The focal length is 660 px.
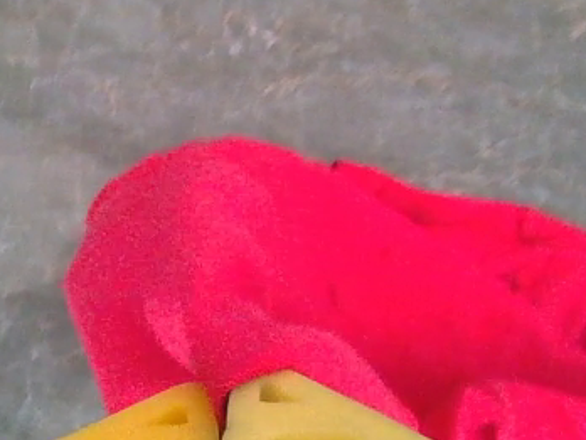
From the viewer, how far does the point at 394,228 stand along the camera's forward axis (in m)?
0.40

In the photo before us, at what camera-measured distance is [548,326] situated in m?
0.43

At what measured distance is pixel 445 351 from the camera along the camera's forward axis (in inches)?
15.10

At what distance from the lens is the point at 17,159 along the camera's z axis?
35.0 cm

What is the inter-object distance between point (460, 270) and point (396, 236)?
0.152ft

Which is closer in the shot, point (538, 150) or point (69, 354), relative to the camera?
point (69, 354)

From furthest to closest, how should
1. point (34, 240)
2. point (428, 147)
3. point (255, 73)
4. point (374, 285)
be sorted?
1. point (428, 147)
2. point (255, 73)
3. point (374, 285)
4. point (34, 240)

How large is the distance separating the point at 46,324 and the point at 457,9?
1.134 feet

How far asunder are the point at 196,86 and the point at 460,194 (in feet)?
0.62

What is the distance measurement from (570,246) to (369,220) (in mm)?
152

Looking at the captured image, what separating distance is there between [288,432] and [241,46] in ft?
1.18

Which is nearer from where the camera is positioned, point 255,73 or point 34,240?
point 34,240

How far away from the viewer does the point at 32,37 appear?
0.36 meters

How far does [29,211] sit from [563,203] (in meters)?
0.36

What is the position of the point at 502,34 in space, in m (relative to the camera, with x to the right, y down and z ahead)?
(0.150, -0.134, 0.485)

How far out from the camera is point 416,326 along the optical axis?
38.2 cm

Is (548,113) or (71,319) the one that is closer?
(71,319)

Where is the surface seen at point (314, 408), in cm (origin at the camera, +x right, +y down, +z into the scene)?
(0.2, 2.2, 8.0)

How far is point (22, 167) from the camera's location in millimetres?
351

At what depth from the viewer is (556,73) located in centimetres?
49.8

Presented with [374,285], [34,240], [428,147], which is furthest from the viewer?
[428,147]

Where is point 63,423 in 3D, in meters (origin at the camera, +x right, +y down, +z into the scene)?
(-0.121, 0.107, 0.346)

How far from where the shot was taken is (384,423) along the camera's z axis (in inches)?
3.01
